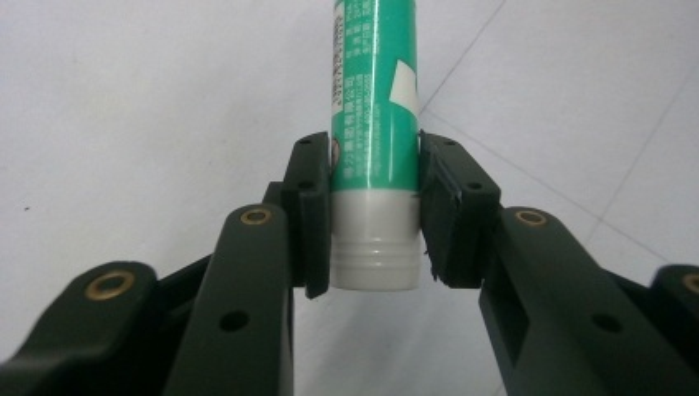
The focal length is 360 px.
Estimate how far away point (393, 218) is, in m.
0.087
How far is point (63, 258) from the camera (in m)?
0.163
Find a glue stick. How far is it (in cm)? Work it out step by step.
Location: (375, 202)
Edge pixels: (333, 145), (416, 145)
Span in the image = 416 − 333 = 83 px
Real span ≈ 2.1 cm
Depth = focal length × real span ÷ span in the image = 360 × 2.1 ÷ 83 = 9.1 cm
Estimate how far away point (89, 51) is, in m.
0.189
